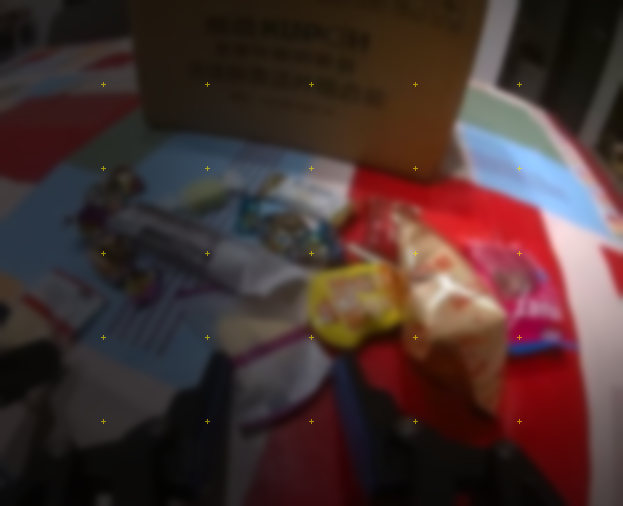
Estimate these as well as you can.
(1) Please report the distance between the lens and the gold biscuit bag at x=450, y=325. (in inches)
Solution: Maybe 4.1 inches.
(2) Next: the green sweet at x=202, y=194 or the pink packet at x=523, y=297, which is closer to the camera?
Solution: The pink packet is the nearer one.
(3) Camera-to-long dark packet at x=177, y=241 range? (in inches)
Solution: Roughly 5.8 inches from the viewpoint.
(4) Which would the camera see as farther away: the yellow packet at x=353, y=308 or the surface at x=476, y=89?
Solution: The surface at x=476, y=89, I'd say.
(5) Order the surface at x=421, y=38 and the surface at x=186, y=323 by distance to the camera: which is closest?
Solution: the surface at x=186, y=323
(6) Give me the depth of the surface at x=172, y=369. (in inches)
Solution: 4.7 inches, roughly.
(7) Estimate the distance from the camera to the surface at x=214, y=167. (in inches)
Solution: Close to 8.4 inches.
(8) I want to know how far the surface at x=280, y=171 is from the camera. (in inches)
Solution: 8.6 inches from the camera.
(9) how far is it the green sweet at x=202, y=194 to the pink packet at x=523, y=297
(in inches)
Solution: Just about 6.7 inches.
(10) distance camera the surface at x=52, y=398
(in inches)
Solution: Maybe 3.9 inches.
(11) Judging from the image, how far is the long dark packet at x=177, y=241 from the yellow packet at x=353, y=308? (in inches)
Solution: ~3.3 inches
